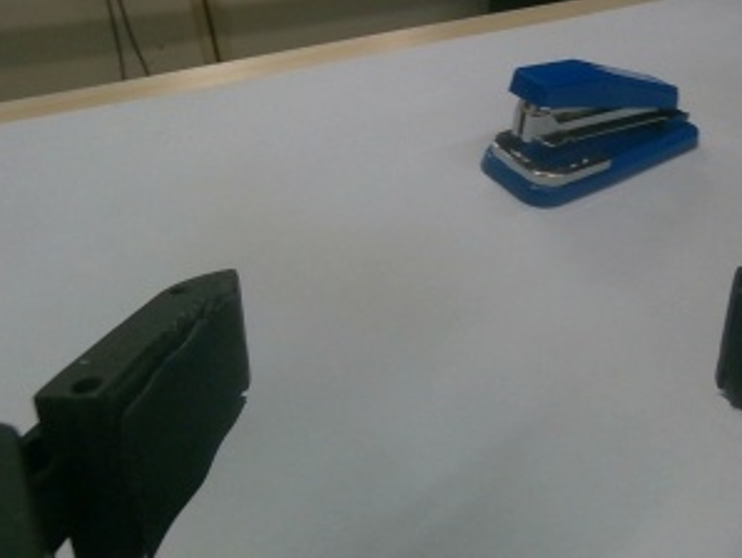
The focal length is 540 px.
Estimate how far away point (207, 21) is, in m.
1.354
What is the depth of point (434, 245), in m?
0.251
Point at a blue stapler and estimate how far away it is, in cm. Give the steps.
Location: (598, 128)
Edges: (485, 159), (666, 83)
Apparent size = sqrt((666 - 485)**2 + (159 - 83)**2) = 196 px
True size ~ 11.0 cm
Distance = focal length * true size / apparent size = 540 * 11.0 / 196 = 30.3 cm
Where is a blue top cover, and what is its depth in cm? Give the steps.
Location: (571, 83)
Edges: (593, 106), (594, 67)
Apparent size = sqrt((594 - 593)**2 + (106 - 67)**2) = 39 px
True size ~ 2.0 cm
Distance = focal length * true size / apparent size = 540 * 2.0 / 39 = 27.7 cm
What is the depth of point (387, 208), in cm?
27.4
